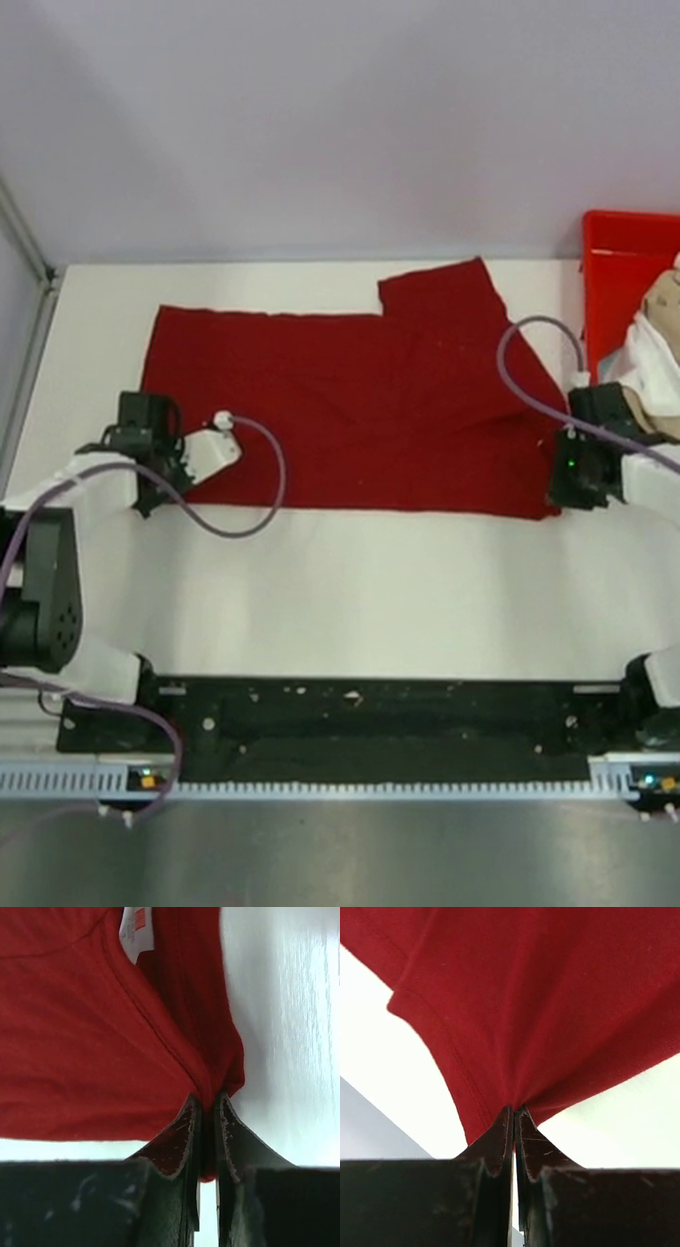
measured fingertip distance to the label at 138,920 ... 3.2 inches
